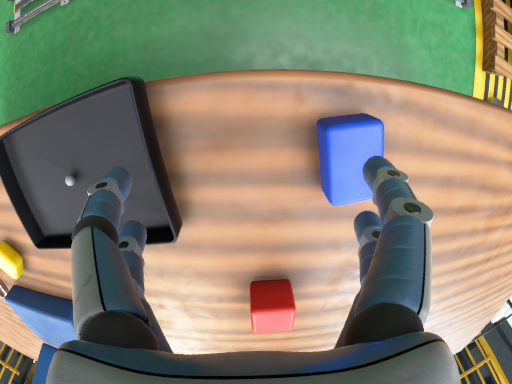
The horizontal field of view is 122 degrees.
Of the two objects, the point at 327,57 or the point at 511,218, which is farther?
the point at 327,57

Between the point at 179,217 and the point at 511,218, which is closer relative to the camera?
the point at 179,217

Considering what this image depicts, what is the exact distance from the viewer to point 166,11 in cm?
77.3

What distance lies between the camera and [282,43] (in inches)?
34.32

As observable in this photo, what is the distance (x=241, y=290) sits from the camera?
11.25 inches

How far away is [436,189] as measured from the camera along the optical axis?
22.9cm

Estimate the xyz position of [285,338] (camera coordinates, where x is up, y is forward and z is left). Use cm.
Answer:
(-24.8, 35.4, -5.0)

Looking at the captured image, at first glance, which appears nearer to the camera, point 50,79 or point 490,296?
point 490,296

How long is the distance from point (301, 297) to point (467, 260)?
12.59 inches

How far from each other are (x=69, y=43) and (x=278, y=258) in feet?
4.396

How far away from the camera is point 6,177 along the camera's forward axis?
0.177 m

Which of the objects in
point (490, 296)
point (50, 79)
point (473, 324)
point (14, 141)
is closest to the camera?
point (14, 141)

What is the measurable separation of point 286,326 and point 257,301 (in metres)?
0.050

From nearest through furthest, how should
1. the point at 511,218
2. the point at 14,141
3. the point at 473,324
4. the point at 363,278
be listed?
the point at 363,278 → the point at 14,141 → the point at 511,218 → the point at 473,324

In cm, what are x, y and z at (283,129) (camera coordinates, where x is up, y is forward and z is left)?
(5.2, 19.5, -2.3)

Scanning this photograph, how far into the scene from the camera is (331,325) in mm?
343

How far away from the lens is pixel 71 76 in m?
0.852

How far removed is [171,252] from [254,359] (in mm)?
243

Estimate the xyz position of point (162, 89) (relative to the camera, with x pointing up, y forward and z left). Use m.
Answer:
(0.084, 0.174, 0.076)

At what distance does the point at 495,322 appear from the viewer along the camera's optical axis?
1.558 meters

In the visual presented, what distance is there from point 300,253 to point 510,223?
1.451 ft

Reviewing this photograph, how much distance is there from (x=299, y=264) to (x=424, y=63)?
125.3 centimetres

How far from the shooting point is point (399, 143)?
20.2 centimetres
